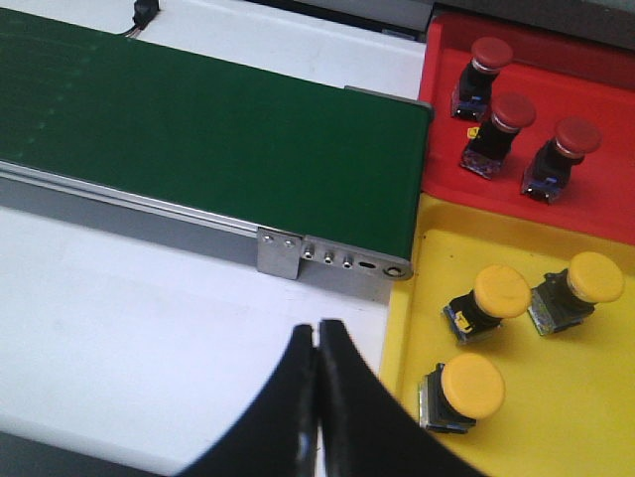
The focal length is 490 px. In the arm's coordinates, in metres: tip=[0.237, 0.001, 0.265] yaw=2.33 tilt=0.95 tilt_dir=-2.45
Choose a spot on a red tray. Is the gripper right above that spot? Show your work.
Red tray: at (595, 214)
Going straight down, the gripper lands: below the image
Offset right in the image ≈ 0.277 m
Offset up in the image ≈ 0.225 m
Image right, in the arm's axes = (cos(yaw), sin(yaw)) = (cos(2.33), sin(2.33)) = (-0.688, 0.725)
Image up, in the arm's axes = (-sin(yaw), cos(yaw)) = (-0.725, -0.688)
Move = offset right × image right + offset up × image up = 0.277 × (-0.688, 0.725) + 0.225 × (-0.725, -0.688) = (-0.354, 0.046) m
New position = tip + move = (0.237, 0.001) + (-0.354, 0.046) = (-0.117, 0.047) m
Length of the move = √((-0.354)² + 0.046²) = 0.357 m
Lined up (within 0.02 m)? 0.357 ≥ 0.02, so no
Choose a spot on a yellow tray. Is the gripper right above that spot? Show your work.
Yellow tray: at (556, 438)
Going straight down, the gripper lands: below the image
Offset right in the image ≈ 0.187 m
Offset up in the image ≈ 0.032 m
Image right, in the arm's axes = (cos(yaw), sin(yaw)) = (cos(2.33), sin(2.33)) = (-0.688, 0.725)
Image up, in the arm's axes = (-sin(yaw), cos(yaw)) = (-0.725, -0.688)
Move = offset right × image right + offset up × image up = 0.187 × (-0.688, 0.725) + 0.032 × (-0.725, -0.688) = (-0.152, 0.114) m
New position = tip + move = (0.237, 0.001) + (-0.152, 0.114) = (0.085, 0.115) m
Length of the move = √((-0.152)² + 0.114²) = 0.190 m
Lined up (within 0.02 m)? 0.190 ≥ 0.02, so no
